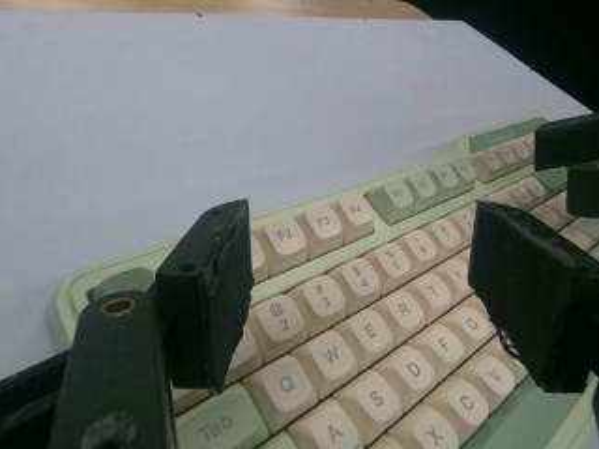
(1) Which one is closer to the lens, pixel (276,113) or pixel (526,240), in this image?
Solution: Pixel (526,240).
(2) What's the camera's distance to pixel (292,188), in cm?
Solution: 23.1 centimetres.
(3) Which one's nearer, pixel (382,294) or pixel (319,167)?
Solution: Pixel (382,294).
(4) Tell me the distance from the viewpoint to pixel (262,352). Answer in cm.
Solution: 12.9 centimetres.
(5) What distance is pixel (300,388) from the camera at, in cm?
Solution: 12.4 centimetres.
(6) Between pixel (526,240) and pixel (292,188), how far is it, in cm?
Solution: 16.2 centimetres.
